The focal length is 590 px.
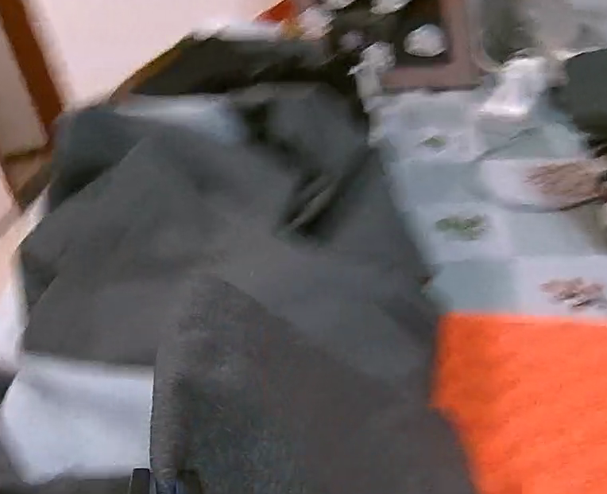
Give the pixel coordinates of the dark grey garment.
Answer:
[259,395]

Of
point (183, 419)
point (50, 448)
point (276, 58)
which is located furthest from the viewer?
point (276, 58)

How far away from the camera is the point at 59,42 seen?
3.987 ft

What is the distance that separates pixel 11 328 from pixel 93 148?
0.170 metres

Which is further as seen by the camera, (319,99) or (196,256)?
(319,99)

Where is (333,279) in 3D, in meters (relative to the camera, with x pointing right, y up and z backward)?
(0.018, -0.019, -0.355)

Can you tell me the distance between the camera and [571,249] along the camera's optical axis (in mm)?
514

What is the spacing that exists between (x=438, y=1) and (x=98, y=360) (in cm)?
75.7

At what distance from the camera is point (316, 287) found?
35.3 centimetres

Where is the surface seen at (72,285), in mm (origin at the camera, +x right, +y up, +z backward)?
(-155, -24, -379)

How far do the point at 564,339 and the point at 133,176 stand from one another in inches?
13.23

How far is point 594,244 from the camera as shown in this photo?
1.696ft

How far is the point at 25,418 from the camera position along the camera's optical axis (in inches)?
13.21

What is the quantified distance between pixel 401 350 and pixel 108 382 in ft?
0.574

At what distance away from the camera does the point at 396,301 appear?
0.353 meters

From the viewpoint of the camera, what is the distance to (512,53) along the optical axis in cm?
90.8

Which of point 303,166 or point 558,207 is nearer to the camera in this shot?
point 303,166

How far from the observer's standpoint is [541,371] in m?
0.394
